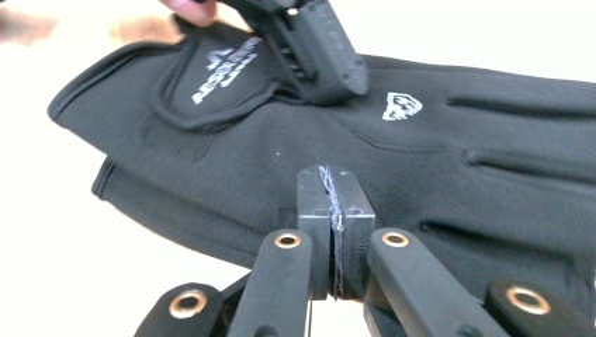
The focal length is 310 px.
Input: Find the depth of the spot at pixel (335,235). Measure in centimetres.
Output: 7.3 centimetres
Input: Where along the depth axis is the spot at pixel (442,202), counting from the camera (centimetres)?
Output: 10.9 centimetres
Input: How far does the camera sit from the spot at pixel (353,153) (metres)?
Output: 0.124 metres
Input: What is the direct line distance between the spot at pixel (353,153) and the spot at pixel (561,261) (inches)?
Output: 3.1 inches
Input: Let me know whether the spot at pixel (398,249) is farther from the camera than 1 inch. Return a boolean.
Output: true
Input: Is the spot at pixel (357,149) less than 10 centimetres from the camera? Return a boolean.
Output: false
